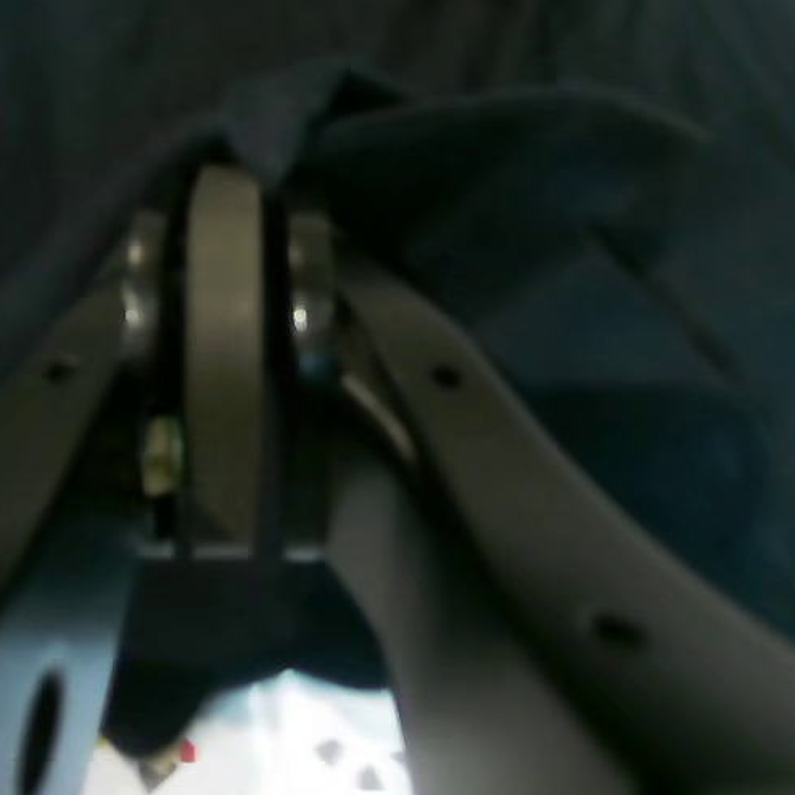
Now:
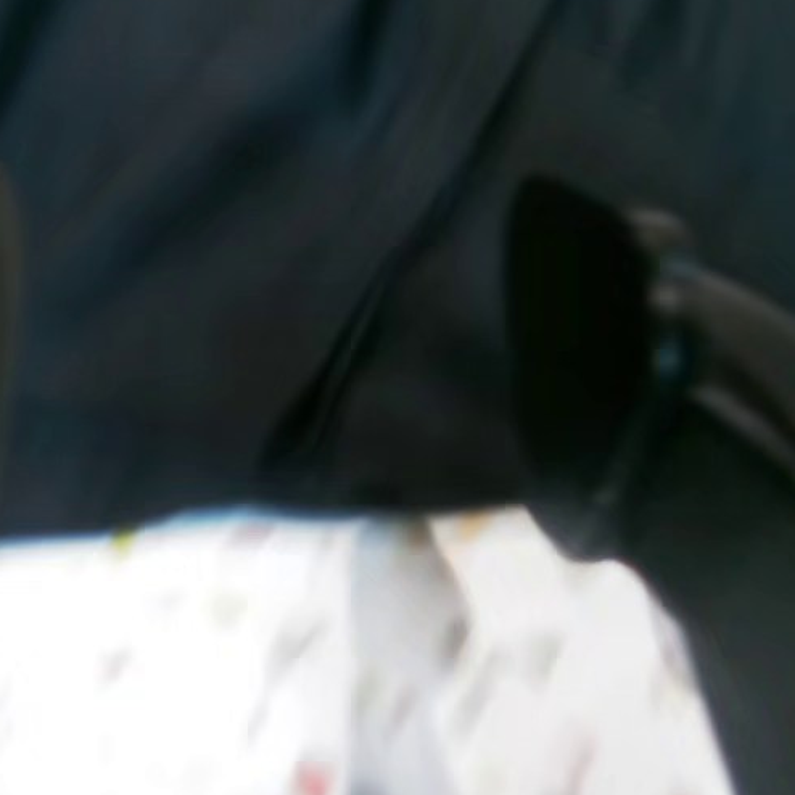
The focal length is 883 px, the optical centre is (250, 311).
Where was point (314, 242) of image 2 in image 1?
hidden
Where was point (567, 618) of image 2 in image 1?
hidden
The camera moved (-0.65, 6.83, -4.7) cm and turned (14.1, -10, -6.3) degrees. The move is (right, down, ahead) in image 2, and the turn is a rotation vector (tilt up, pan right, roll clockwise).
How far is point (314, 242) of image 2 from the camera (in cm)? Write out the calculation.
In image 1: hidden, so can't triangulate
Estimated depth ~ 25.2 cm
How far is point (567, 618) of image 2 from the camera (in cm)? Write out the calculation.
In image 1: hidden, so can't triangulate
Estimated depth ~ 21.4 cm
